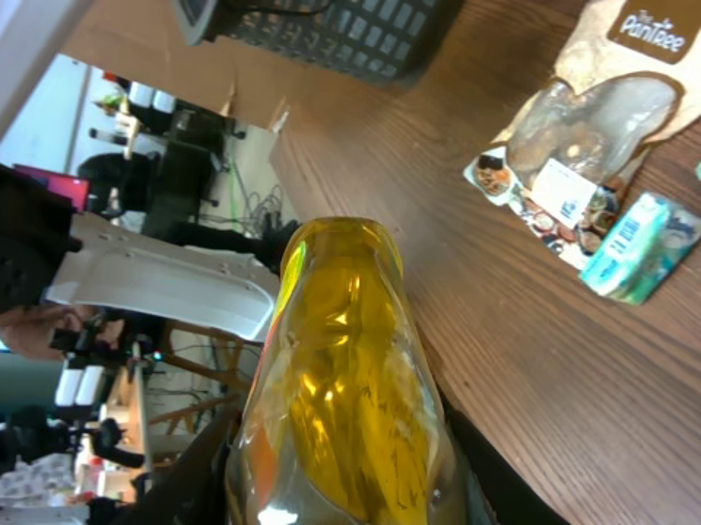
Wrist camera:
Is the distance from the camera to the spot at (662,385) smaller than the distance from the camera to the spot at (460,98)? yes
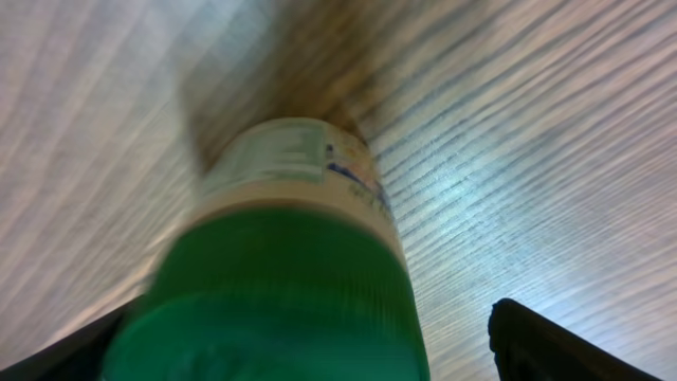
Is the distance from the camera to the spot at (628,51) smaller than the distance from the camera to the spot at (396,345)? no
